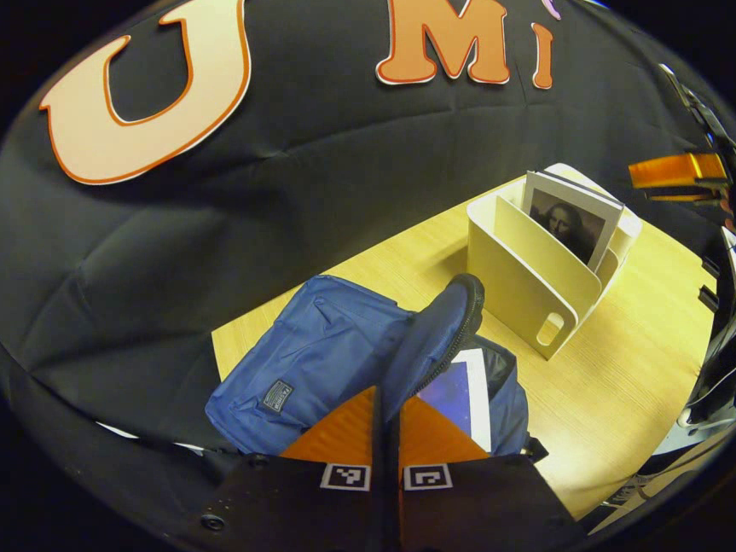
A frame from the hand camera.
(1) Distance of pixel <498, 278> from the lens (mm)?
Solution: about 398mm
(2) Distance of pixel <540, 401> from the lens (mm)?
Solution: about 315mm
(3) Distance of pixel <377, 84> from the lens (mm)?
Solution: about 302mm
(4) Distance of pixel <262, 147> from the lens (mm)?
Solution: about 296mm
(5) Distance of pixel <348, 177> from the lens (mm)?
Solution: about 423mm
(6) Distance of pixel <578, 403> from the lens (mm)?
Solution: about 289mm
